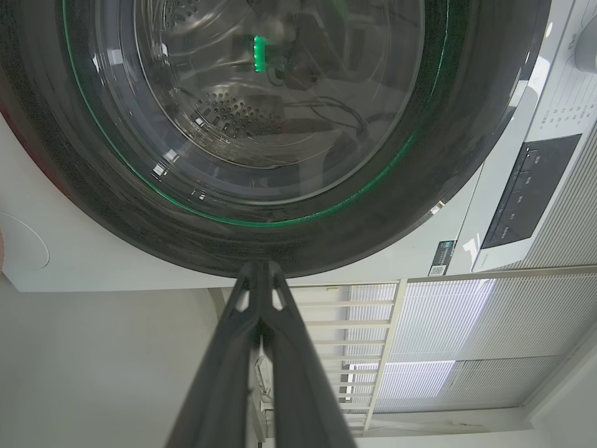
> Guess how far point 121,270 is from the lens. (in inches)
16.1 in.
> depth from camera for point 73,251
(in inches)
15.6 in.
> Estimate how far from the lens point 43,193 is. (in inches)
14.1 in.
